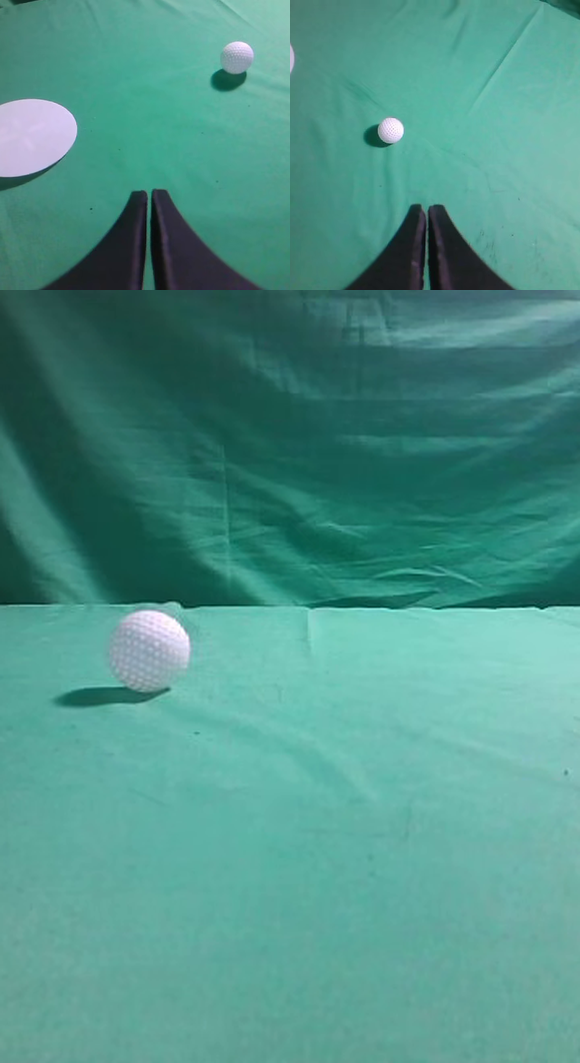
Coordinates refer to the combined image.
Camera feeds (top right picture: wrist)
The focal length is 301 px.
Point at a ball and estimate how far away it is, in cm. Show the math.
Pixel: (391, 130)
Edges: (381, 140), (400, 121)
Apparent size = sqrt((400 - 381)**2 + (140 - 121)**2) = 27 px
Actual size ~ 4.1 cm
Distance from the camera = focal length * actual size / apparent size = 301 * 4.1 / 27 = 45.7 cm
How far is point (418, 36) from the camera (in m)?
0.572
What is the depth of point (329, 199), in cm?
45.9
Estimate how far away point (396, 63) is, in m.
0.549
